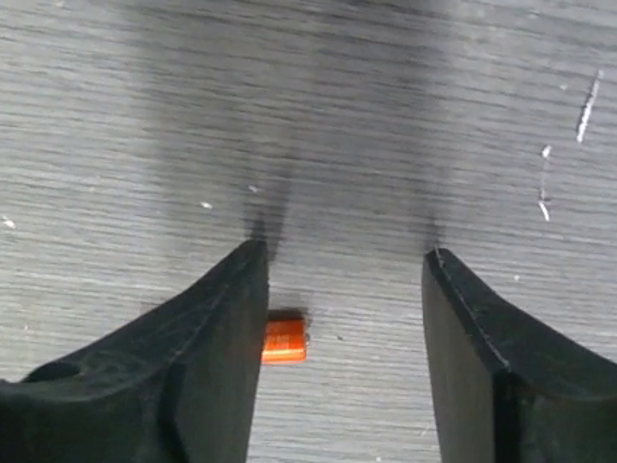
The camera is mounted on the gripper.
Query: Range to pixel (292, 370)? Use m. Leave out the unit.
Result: 0.18
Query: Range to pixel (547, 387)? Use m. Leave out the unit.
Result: 0.07
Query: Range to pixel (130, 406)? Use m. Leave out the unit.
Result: 0.06
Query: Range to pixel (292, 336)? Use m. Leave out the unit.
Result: 0.17
